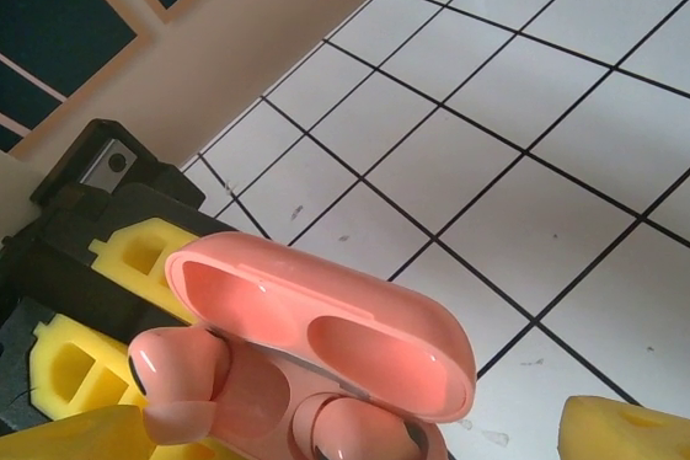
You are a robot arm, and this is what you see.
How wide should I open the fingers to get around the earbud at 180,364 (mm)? Maybe 15 mm.
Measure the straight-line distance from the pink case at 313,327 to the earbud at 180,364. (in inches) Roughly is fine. roughly 1 in
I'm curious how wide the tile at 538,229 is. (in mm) Close to 93 mm.
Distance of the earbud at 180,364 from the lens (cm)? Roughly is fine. Its depth is about 9 cm.
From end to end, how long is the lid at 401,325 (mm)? 56 mm, roughly.
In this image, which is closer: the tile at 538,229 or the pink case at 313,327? The pink case sits closer.
